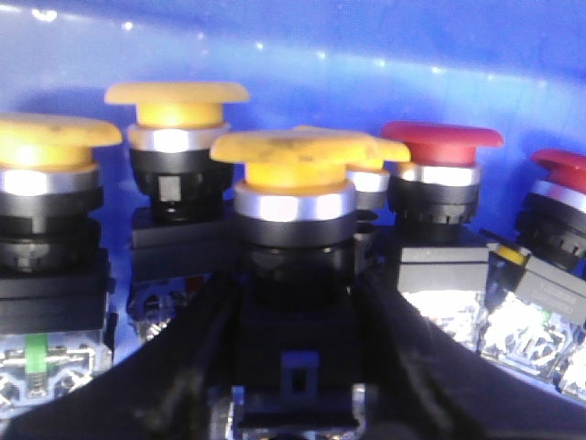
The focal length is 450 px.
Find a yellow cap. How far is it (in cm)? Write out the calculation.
Location: (166, 104)
Edges: (176, 127), (177, 81)
Size in the image = √((177 − 176)² + (127 − 81)²) = 46 px
True size ≈ 1.1 cm
Depth = focal length × true size / size in the image = 450 × 1.1 / 46 = 10.8 cm
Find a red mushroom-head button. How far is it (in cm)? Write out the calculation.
Location: (436, 144)
Edges: (440, 165), (443, 124)
Size in the image = √((443 − 440)² + (165 − 124)²) = 41 px
True size ≈ 1.3 cm
Depth = focal length × true size / size in the image = 450 × 1.3 / 41 = 14.3 cm
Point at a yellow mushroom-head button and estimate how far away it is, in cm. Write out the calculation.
Location: (287, 160)
Edges: (293, 130), (293, 192)
Size in the image = 192 − 130 = 62 px
True size ≈ 1.3 cm
Depth = focal length × true size / size in the image = 450 × 1.3 / 62 = 9.4 cm
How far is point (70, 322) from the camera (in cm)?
11.8
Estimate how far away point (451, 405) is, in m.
0.061
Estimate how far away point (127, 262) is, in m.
0.150
